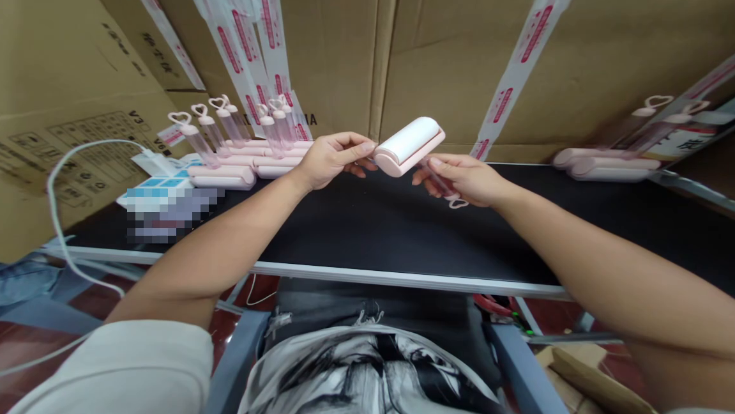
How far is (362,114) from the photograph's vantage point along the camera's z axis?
435 millimetres

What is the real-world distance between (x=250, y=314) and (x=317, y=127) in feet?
1.816

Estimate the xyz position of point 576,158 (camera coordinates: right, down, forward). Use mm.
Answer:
(456, -144, 499)

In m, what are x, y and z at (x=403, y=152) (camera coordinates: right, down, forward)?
(0.045, -0.093, 0.261)

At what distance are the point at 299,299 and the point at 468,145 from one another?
609 mm

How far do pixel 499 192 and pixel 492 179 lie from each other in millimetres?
24

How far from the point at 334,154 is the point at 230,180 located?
255 mm

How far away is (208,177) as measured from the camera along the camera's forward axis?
364 mm

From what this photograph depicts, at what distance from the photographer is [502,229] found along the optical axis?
0.377 meters

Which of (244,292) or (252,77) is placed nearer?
(252,77)

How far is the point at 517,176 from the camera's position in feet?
2.012

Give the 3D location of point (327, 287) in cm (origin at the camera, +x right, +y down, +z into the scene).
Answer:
(-9.4, 23.9, 46.9)

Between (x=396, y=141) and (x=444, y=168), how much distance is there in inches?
3.20

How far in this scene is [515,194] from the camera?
0.275 metres

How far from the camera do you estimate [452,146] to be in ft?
1.696

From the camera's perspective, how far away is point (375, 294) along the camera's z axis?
0.473 m

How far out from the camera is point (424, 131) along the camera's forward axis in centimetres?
27.4

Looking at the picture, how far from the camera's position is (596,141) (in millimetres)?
494

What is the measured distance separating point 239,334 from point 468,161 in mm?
535
